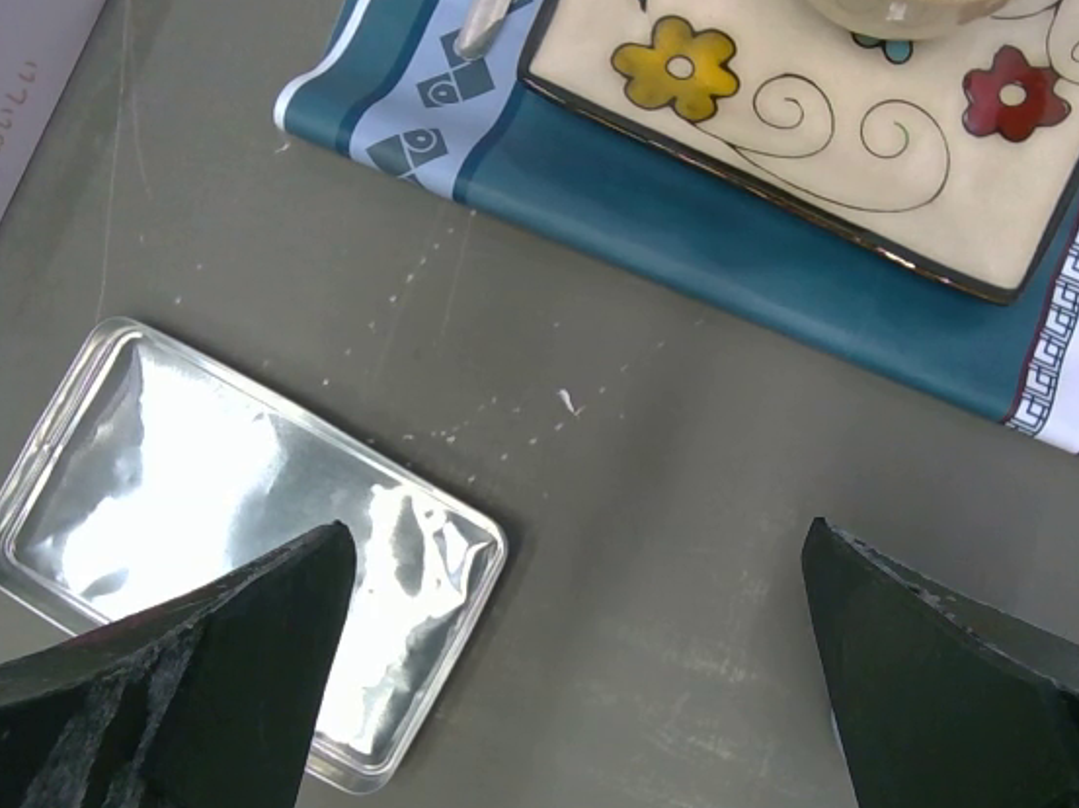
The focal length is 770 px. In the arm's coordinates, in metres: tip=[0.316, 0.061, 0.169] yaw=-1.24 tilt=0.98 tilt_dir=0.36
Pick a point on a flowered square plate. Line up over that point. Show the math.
Flowered square plate: pixel (941, 153)
Spot straight below the gripper: (598, 531)
Error right in the image ≈ 0.132 m
Error up in the image ≈ 0.146 m
Image right, in the arm's axes = (cos(yaw), sin(yaw)) = (cos(-1.24), sin(-1.24)) = (0.325, -0.946)
Image up, in the arm's axes = (-sin(yaw), cos(yaw)) = (0.946, 0.325)
Move = error right × image right + error up × image up = 0.132 × (0.325, -0.946) + 0.146 × (0.946, 0.325) = (0.181, -0.077) m
New position = tip + move = (0.316, 0.061) + (0.181, -0.077) = (0.497, -0.016) m
Length of the move = √(0.181² + (-0.077)²) = 0.197 m
Lined up before the move (within 0.02 m)? 0.197 ≥ 0.02, so no
